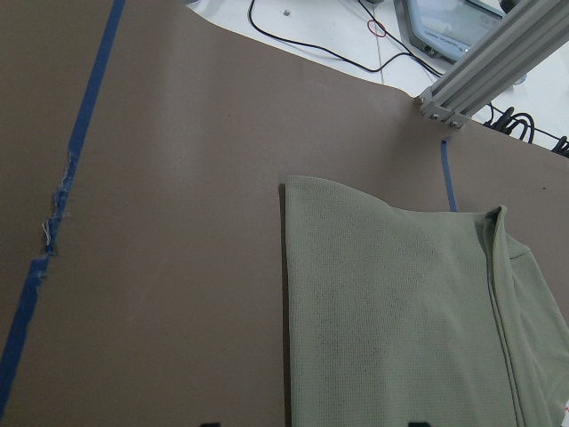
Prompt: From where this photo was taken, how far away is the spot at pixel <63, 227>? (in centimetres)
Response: Maybe 29.6 centimetres.

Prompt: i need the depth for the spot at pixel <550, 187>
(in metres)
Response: Roughly 0.596 metres.

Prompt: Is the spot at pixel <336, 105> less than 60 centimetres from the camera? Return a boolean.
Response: True

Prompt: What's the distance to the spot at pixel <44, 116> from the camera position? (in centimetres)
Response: Estimated at 32.5 centimetres.

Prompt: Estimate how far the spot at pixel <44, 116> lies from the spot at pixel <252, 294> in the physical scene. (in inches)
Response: 8.5 inches or so.

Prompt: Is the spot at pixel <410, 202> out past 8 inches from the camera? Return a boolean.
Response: True

